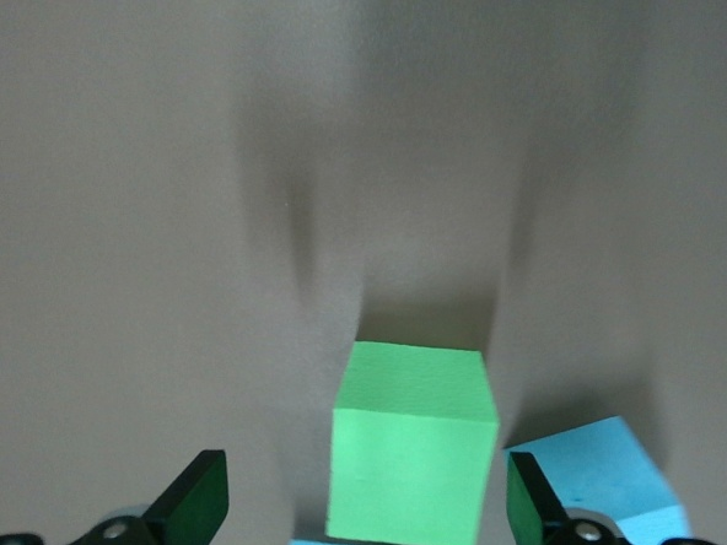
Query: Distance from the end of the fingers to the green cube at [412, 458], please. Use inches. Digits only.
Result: 0.8
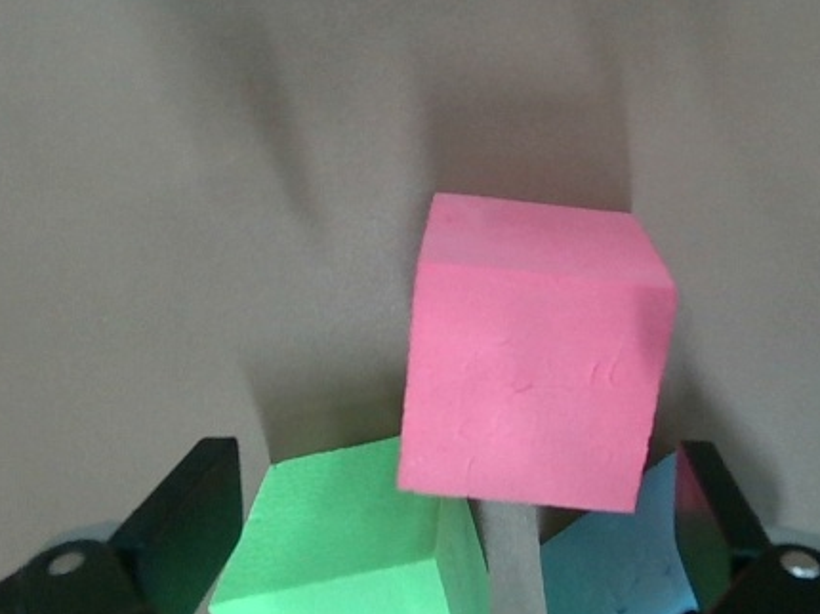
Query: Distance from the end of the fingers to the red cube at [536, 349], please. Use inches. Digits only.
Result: 1.4
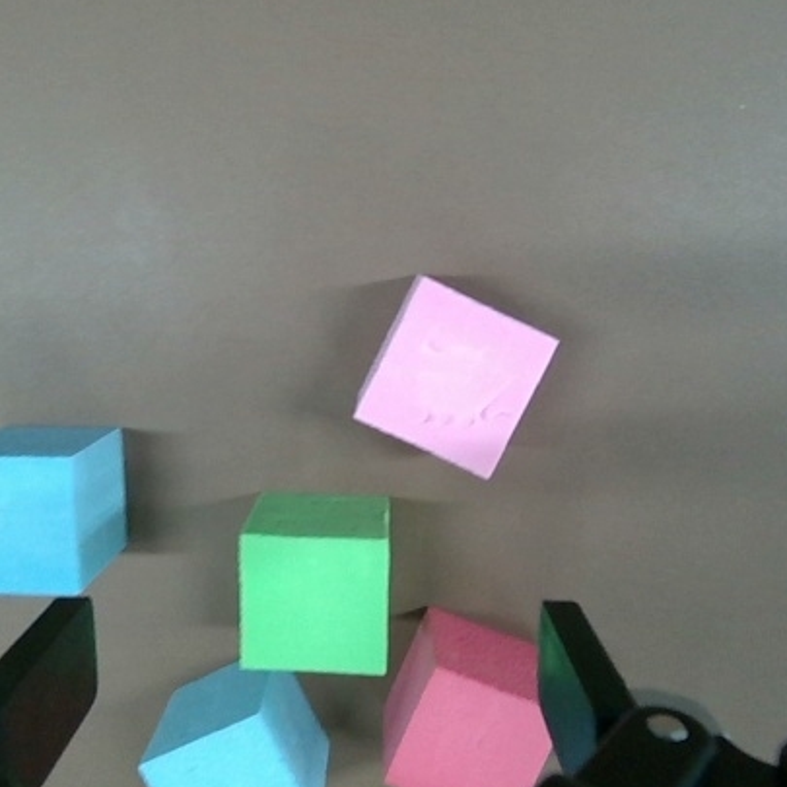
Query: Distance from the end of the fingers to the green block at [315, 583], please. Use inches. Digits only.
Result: 6.0
